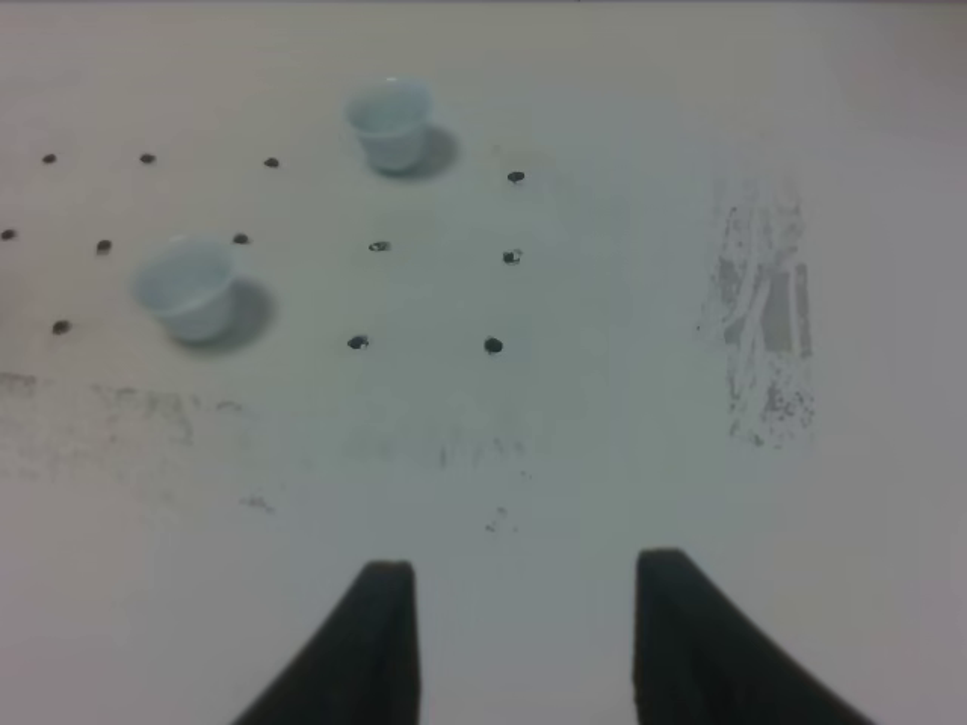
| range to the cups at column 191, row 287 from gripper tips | 404 millimeters |
